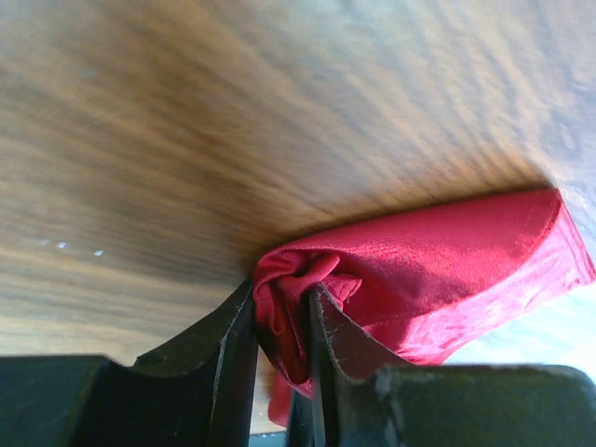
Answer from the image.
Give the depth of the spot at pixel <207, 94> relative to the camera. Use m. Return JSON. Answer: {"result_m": 0.082}
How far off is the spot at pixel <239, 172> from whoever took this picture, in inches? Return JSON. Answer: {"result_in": 4.0}
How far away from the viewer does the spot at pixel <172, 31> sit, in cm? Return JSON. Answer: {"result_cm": 7.0}
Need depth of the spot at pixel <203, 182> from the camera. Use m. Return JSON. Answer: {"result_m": 0.101}
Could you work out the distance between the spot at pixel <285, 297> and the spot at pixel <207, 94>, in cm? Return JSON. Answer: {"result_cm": 7.5}
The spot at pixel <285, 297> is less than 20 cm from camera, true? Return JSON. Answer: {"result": true}
